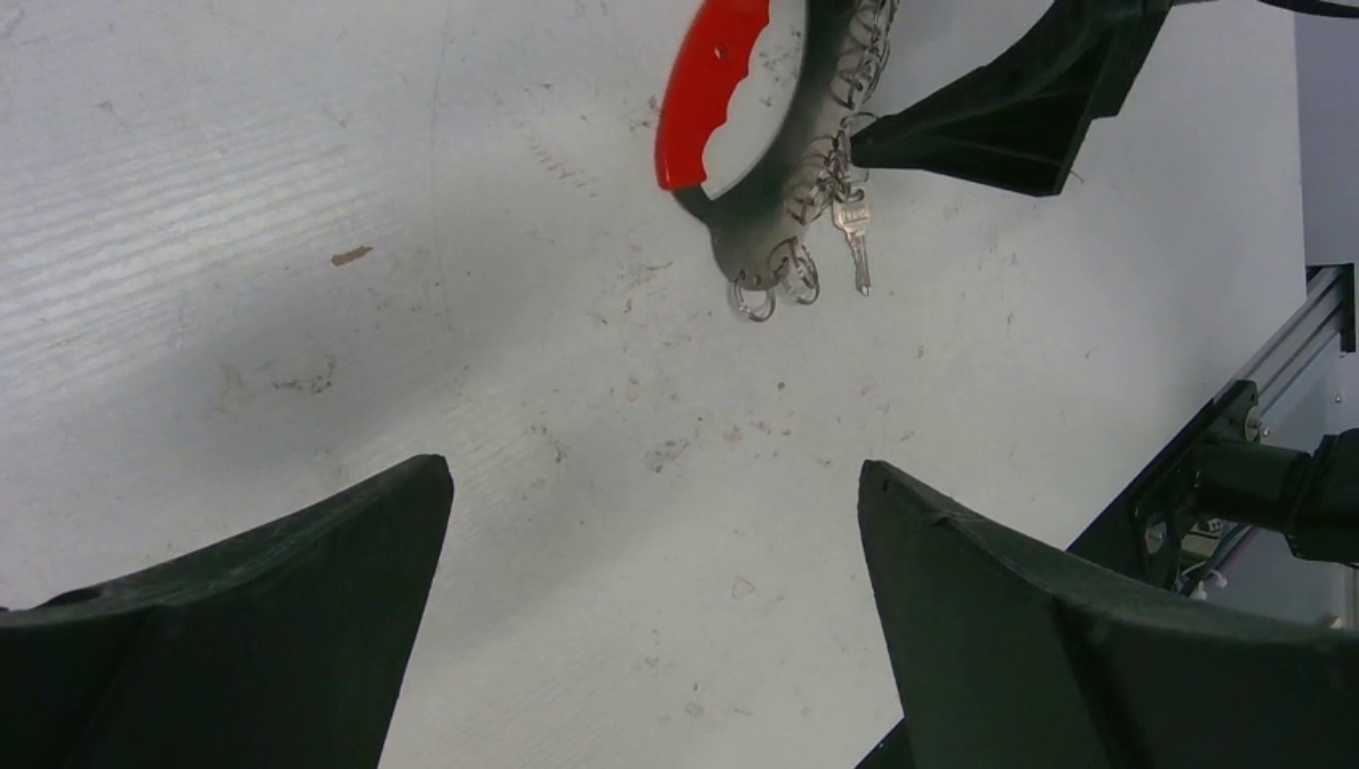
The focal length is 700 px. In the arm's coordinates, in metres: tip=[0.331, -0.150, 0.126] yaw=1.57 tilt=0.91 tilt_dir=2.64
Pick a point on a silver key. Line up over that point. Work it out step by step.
Silver key: at (851, 215)
Going straight down, the gripper lands at: (491, 405)
Gap right in the image ≈ 0.173 m
Gap up in the image ≈ 0.080 m
Image right, in the arm's axes = (cos(yaw), sin(yaw)) = (cos(1.57), sin(1.57)) = (0.001, 1.000)
Image up, in the arm's axes = (-sin(yaw), cos(yaw)) = (-1.000, 0.001)
Move = gap right × image right + gap up × image up = 0.173 × (0.001, 1.000) + 0.080 × (-1.000, 0.001) = (-0.080, 0.173) m
Target = tip + move = (0.331, -0.150) + (-0.080, 0.173) = (0.251, 0.023) m
Distance to move = √((-0.080)² + 0.173²) = 0.191 m
Lined up to begin with (within 0.02 m)? 0.191 ≥ 0.02, so no
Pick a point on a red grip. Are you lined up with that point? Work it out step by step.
Red grip: at (710, 72)
Going straight down, the gripper lands at: (491, 405)
Gap right in the image ≈ 0.091 m
Gap up in the image ≈ 0.130 m
Image right, in the arm's axes = (cos(yaw), sin(yaw)) = (cos(1.57), sin(1.57)) = (0.001, 1.000)
Image up, in the arm's axes = (-sin(yaw), cos(yaw)) = (-1.000, 0.001)
Move = gap right × image right + gap up × image up = 0.091 × (0.001, 1.000) + 0.130 × (-1.000, 0.001) = (-0.130, 0.091) m
Target = tip + move = (0.331, -0.150) + (-0.130, 0.091) = (0.201, -0.059) m
Distance to move = √((-0.130)² + 0.091²) = 0.159 m
Lined up (within 0.02 m)? 0.159 ≥ 0.02, so no
